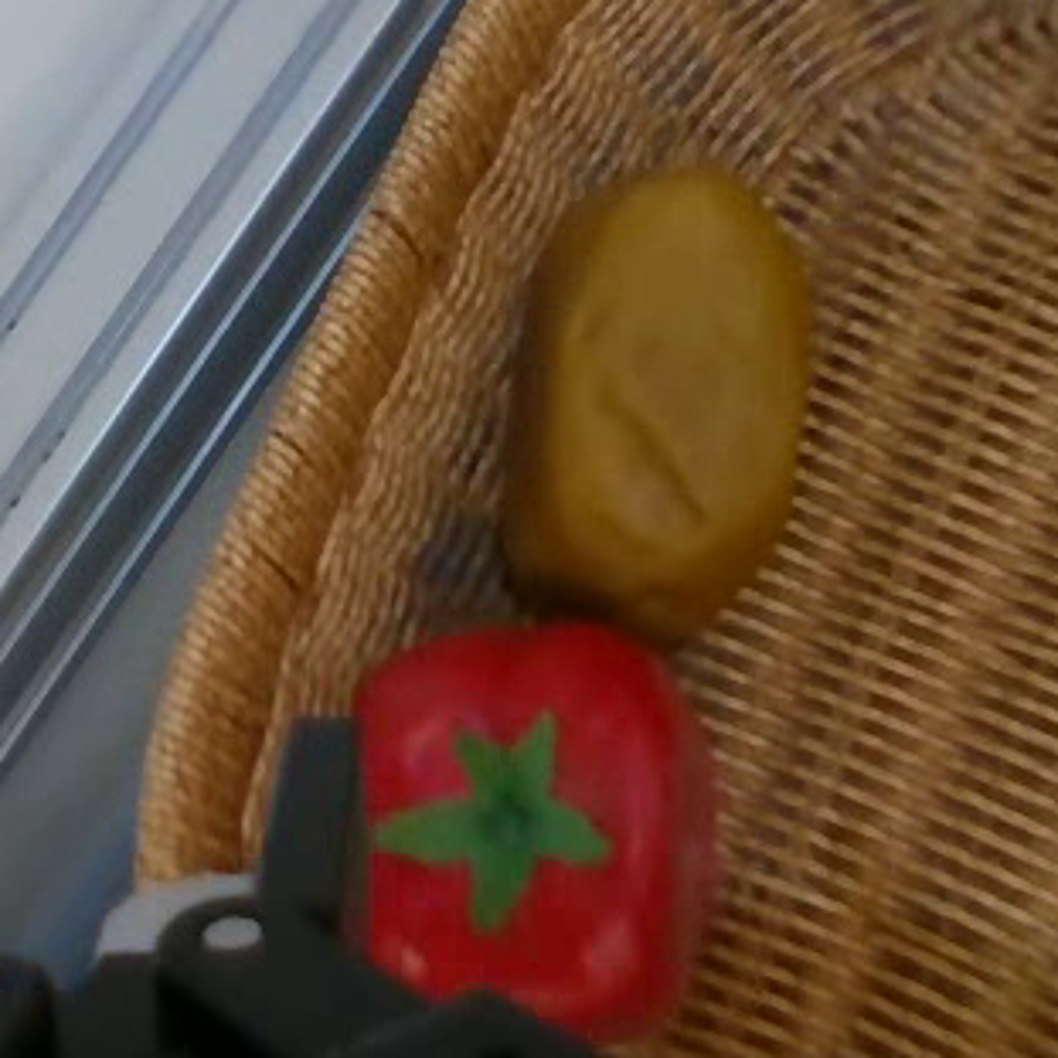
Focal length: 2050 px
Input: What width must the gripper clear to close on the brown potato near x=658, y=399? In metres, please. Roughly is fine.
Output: I'd put it at 0.05 m.
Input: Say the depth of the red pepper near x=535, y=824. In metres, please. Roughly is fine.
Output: Somewhere near 0.35 m.
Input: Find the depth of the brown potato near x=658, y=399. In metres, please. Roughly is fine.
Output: The camera is 0.37 m from the brown potato near x=658, y=399.
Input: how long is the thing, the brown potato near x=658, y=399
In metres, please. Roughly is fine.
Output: 0.09 m or so.
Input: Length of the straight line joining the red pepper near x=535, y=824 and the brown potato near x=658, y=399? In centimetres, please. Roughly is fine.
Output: They're about 8 cm apart.
